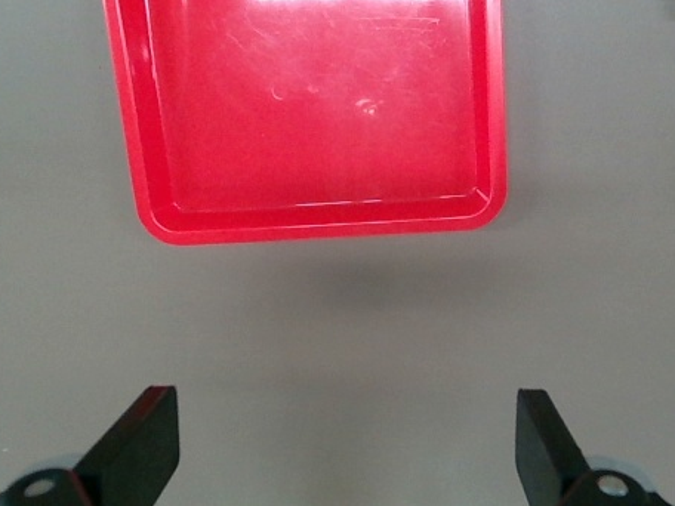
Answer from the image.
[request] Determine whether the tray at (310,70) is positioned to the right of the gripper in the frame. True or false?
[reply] false
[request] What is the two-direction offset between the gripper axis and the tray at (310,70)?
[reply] left 5.7 centimeters / up 13.3 centimeters
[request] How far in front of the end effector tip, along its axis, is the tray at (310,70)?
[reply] 36.2 centimeters
